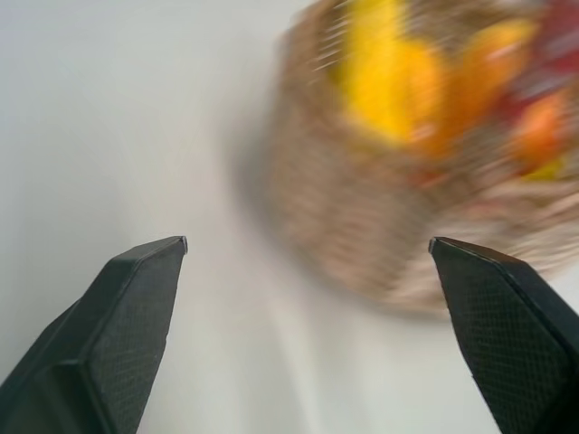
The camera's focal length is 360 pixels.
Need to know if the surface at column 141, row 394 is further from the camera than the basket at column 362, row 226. No.
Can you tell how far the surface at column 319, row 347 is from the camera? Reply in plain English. The distance between the lens and the surface at column 319, row 347 is 19.6 centimetres.
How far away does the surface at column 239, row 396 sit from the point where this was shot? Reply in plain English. The depth of the surface at column 239, row 396 is 17.7 centimetres.
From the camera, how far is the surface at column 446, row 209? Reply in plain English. Seen from the camera, the surface at column 446, row 209 lies at a depth of 12.9 centimetres.
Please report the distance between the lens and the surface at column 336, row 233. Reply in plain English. Measured from the camera, the surface at column 336, row 233 is 17.9 centimetres away.
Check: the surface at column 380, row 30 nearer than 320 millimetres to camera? Yes.
